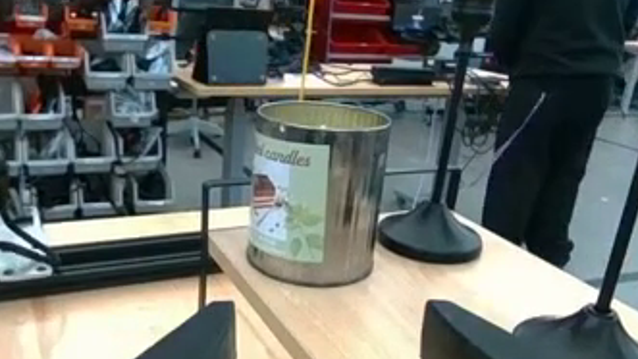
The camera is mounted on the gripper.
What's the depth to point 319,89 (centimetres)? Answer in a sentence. Point 319,89 is at a depth of 242.9 cm.
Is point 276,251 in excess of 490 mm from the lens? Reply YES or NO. NO.
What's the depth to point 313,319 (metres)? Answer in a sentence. From where the picture was taken, point 313,319 is about 0.313 m away.
